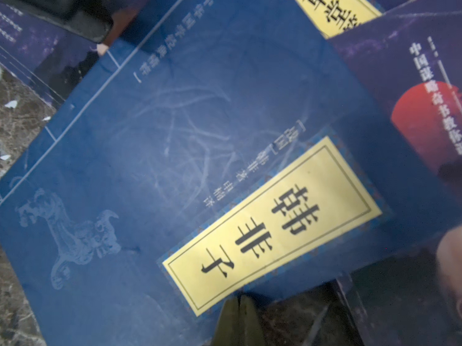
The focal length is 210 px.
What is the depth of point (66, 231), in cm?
10.7
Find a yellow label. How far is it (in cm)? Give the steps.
Position in the image: (314, 202)
Edges: (185, 297), (355, 174)
Size in pixels = sqrt((355 - 185)^2 + (297 - 174)^2) = 210 px
Actual size: about 8.2 cm
Distance from the camera = focal length * actual size / size in pixels = 210 * 8.2 / 210 = 8.2 cm
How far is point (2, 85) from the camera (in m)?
0.14
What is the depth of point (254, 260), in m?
0.08
